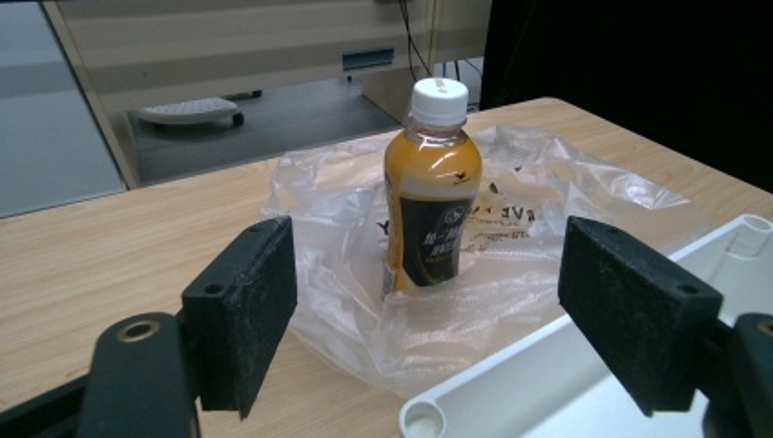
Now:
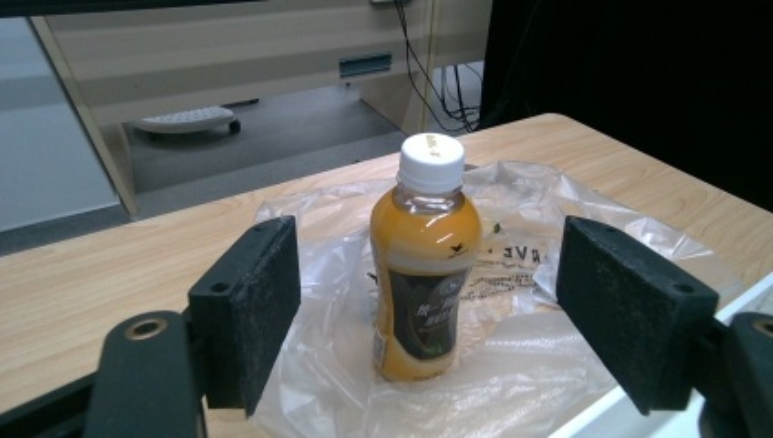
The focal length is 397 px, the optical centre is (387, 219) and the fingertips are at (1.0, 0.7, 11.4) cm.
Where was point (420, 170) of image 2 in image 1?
[430, 105]
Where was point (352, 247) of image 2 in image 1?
[365, 195]
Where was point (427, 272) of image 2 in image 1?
[434, 198]
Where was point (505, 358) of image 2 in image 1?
[501, 266]
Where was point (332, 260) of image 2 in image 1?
[347, 204]
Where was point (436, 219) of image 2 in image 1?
[443, 151]
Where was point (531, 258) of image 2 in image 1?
[527, 217]
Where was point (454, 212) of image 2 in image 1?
[458, 146]
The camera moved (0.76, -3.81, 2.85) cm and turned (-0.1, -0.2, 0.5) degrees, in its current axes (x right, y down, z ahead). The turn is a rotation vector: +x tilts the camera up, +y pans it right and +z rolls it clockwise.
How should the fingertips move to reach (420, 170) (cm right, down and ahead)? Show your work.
Match in image 1: (430, 105)
Lens distortion: small
Corrected for the turn = (430, 105) rotated by (0.1, 0.2, -0.5) degrees = (430, 104)
Parallax in y = 104 - 170 = -66 px
Pixels from centre = 104 - 219 = -115 px
Depth = (focal length * move down - pixels from centre * move ahead) / parallax = (397 * (-3.81) - (-115) * 2.85) / (-66) = (-1512.57 - (-327.75)) / (-66) = -1184.82 / (-66) = 18.0 cm
Right of the camera = (x - centre x) * depth / focal length = (420 - 387) * 18.0 / 397 = 1.5 cm
Down from the camera = (y - centre y) * depth / focal length = (170 - 219) * 18.0 / 397 = -2.2 cm
From the fingertips = (right, down, depth) - fingertips = (1.5, -2.2, 18.0) - (1.0, 0.7, 11.4) = (0.5, -2.9, 6.6) cm
Is that point where the fingertips would close? no
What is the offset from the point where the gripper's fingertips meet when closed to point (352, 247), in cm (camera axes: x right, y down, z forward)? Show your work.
Match in image 1: (365, 195)
Lens distortion: small
Corrected for the turn = (365, 195) rotated by (0.1, 0.2, -0.5) degrees = (366, 194)
Parallax in y = 194 - 247 = -53 px
Pixels from centre = 194 - 219 = -25 px
Depth = (focal length * move down - pixels from centre * move ahead) / parallax = (397 * (-3.81) - (-25) * 2.85) / (-53) = (-1512.57 - (-71.25)) / (-53) = -1441.32 / (-53) = 27.2 cm
Right of the camera = (x - centre x) * depth / focal length = (352 - 387) * 27.2 / 397 = -2.4 cm
Down from the camera = (y - centre y) * depth / focal length = (247 - 219) * 27.2 / 397 = 1.9 cm
From the fingertips = (right, down, depth) - fingertips = (-2.4, 1.9, 27.2) - (1.0, 0.7, 11.4) = (-3.4, 1.2, 15.8) cm
Is that point where the fingertips would close? no
